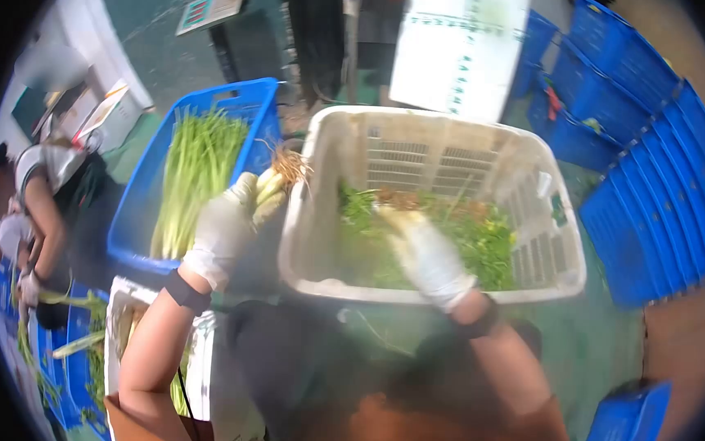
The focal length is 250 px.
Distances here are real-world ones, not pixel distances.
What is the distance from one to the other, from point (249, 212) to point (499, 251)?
2.446ft

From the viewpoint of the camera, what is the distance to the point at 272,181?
27.6 cm

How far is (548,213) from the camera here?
0.543 metres

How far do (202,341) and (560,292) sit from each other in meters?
0.728

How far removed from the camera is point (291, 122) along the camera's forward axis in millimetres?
1131

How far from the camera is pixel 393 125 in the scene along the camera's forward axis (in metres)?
0.647

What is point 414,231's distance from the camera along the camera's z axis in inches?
11.88

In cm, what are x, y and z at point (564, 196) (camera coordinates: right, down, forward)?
(55.3, -6.6, 48.2)

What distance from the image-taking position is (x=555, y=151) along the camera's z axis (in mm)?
839

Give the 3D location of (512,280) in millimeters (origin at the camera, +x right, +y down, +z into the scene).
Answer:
(519, 193, 685)

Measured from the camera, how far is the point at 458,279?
0.913 ft

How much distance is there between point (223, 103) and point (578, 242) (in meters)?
1.104

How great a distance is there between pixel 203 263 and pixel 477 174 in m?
0.826

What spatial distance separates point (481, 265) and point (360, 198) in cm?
46.6

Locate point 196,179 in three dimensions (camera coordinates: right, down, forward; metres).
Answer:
(-0.429, -0.113, 0.587)

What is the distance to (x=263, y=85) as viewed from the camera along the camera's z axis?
67.0 cm

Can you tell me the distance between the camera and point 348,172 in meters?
0.802
